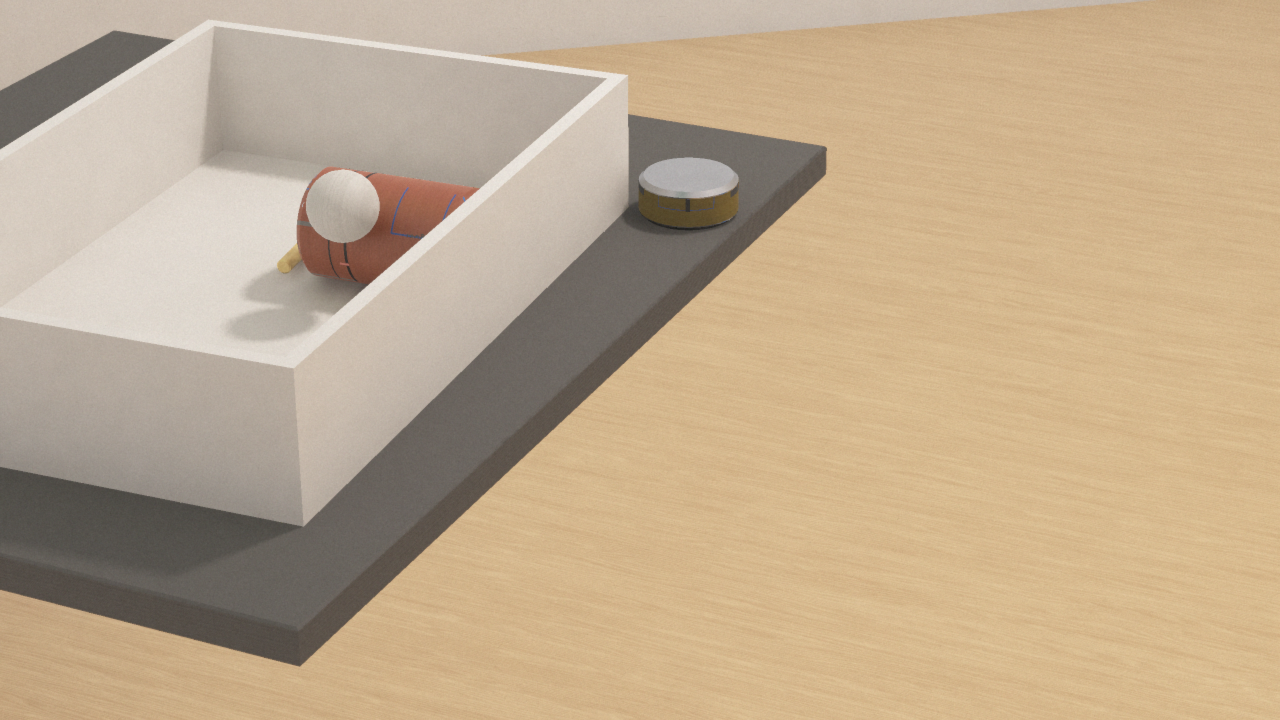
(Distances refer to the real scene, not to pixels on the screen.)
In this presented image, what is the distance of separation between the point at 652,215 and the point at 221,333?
1.308 feet

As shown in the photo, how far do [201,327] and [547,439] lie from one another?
1685 mm

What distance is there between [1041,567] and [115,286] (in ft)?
5.280

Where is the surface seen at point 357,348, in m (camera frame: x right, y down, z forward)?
(-0.196, -0.008, 1.976)

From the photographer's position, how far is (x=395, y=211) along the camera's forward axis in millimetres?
2230

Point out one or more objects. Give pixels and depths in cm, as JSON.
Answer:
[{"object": "can", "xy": [688, 193], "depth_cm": 238.0}]

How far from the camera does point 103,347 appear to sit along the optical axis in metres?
1.940

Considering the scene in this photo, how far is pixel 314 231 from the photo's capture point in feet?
7.383

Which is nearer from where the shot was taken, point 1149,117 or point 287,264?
point 287,264

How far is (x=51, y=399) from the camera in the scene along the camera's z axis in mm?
1977

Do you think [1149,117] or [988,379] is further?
[1149,117]

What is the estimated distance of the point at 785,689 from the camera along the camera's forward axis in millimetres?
3316

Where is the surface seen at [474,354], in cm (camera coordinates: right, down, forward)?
(-12.6, -0.4, 217.4)

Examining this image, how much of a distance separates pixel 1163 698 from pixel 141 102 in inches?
58.57

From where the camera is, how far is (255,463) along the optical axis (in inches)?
76.10

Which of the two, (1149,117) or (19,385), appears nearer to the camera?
(19,385)

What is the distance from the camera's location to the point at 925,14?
544.4cm

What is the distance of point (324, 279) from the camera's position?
230.1cm
